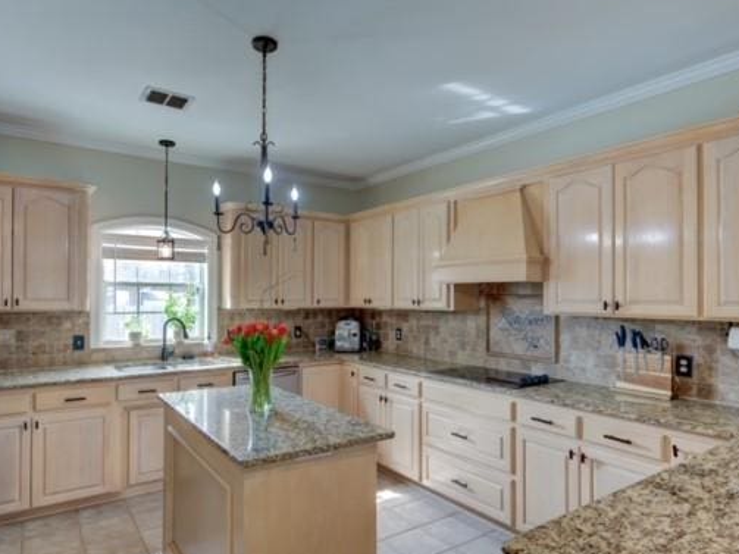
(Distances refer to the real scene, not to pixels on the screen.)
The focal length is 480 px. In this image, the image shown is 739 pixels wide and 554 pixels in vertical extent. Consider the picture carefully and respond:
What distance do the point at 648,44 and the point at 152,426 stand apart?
396 cm

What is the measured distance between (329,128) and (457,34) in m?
1.49

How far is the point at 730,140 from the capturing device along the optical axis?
8.08 ft

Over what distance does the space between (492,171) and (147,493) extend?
3.75 m

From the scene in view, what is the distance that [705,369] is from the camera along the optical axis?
2780 millimetres

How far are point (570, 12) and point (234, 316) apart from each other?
138 inches

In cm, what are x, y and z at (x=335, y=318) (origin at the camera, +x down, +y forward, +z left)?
(46, 522, 38)

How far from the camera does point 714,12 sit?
7.69 feet

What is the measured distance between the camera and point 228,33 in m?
2.36

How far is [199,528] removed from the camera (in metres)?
2.11

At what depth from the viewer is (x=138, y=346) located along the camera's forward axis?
3958 millimetres

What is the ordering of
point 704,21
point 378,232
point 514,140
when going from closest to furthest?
point 704,21 < point 514,140 < point 378,232

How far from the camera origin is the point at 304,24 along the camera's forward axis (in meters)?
2.30

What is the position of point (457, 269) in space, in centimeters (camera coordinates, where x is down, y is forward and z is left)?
(-5, 365, -66)

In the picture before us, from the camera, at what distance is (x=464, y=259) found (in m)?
3.62

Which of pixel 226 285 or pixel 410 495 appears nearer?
pixel 410 495

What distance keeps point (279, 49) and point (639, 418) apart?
264 cm

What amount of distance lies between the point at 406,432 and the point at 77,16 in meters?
3.35

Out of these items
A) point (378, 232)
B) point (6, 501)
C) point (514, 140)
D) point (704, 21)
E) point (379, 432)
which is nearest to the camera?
point (379, 432)

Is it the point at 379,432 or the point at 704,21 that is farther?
the point at 704,21

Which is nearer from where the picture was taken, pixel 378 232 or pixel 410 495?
pixel 410 495

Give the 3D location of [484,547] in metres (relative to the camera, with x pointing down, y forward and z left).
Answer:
(1.65, 2.91, -0.69)

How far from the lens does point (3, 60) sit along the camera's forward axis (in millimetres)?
2526
